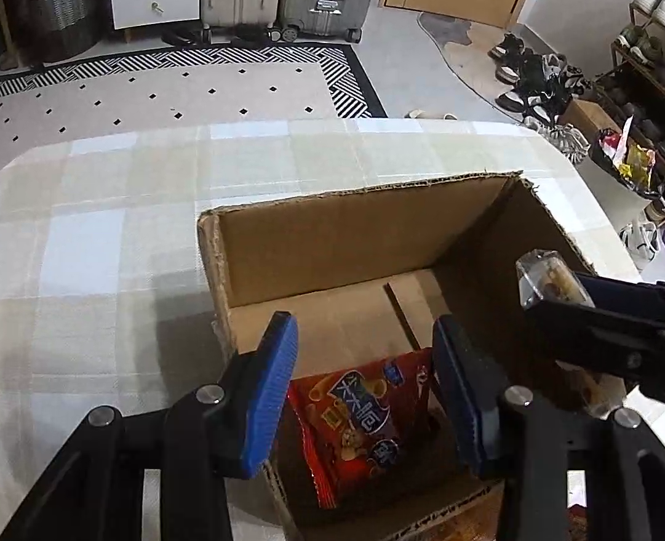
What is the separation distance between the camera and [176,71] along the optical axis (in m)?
1.510

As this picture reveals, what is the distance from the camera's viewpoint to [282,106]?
1443 mm

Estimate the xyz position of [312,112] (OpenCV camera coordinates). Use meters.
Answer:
(-0.092, -0.635, 1.439)

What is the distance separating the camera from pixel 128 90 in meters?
1.407

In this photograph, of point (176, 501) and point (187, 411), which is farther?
point (187, 411)

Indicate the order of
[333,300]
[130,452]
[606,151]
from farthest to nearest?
[606,151] > [333,300] > [130,452]

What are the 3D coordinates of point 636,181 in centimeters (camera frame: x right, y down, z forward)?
(97.7, -27.2, 91.0)

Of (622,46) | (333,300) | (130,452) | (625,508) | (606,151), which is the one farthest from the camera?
(622,46)

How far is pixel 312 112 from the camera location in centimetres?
144.1

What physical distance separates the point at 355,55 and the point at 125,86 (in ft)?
3.890

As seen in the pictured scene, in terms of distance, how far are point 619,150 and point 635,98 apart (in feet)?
5.206

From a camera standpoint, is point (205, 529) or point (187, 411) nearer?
point (205, 529)

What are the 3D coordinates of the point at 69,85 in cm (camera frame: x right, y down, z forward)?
(-136.1, -87.8, 140.0)

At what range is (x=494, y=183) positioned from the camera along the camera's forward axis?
0.253 metres

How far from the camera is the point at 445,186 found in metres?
0.238

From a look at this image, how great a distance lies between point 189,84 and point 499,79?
1728 millimetres

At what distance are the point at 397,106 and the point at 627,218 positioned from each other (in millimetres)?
1065

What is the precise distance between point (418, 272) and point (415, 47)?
210.9 cm

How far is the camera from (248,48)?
1.693 metres

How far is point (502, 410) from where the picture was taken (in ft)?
0.249

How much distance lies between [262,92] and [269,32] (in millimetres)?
548

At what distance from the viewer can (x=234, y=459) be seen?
70 millimetres

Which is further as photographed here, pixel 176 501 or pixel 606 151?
pixel 606 151
